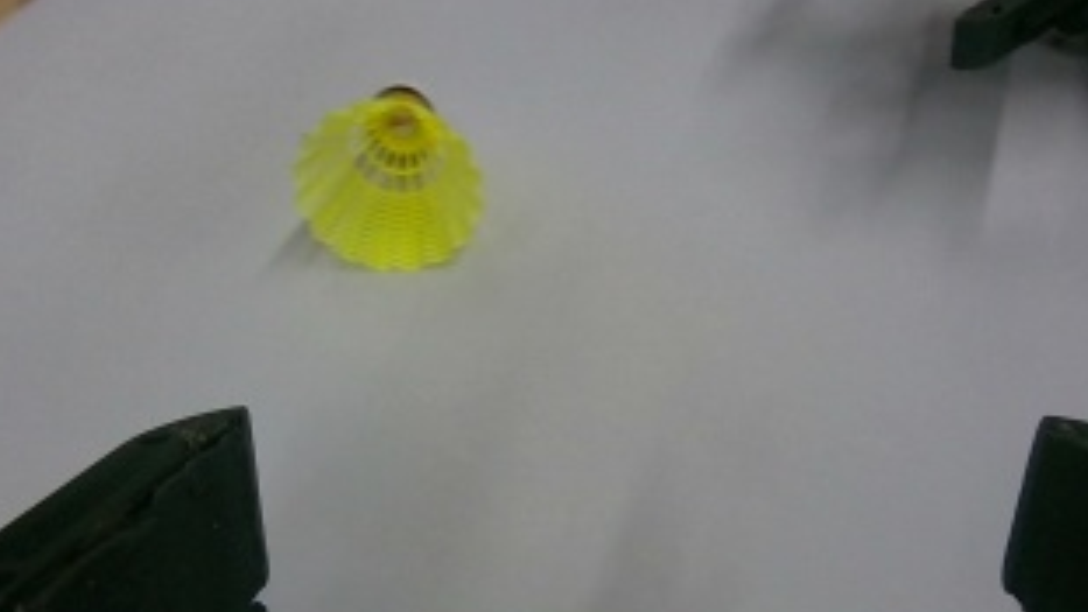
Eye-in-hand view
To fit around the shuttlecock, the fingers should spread 64 mm.
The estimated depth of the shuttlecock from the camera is 270 mm.
